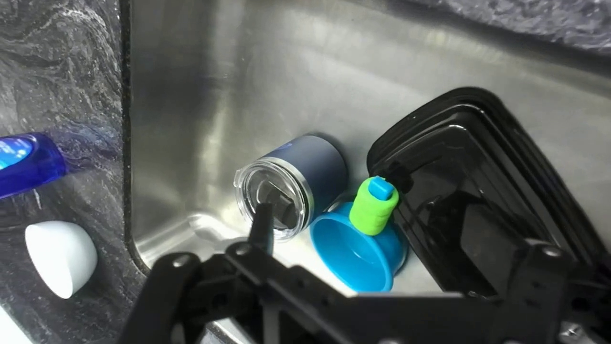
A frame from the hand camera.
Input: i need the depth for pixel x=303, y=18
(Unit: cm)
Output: 37.4 centimetres.
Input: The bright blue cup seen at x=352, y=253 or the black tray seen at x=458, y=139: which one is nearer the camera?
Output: The black tray.
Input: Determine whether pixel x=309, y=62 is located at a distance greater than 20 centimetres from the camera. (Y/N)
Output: Y.
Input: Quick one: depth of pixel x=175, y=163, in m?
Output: 0.496 metres.
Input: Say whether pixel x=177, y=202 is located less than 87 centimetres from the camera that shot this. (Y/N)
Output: Y.
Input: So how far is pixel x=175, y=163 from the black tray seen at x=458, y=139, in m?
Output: 0.374 metres.
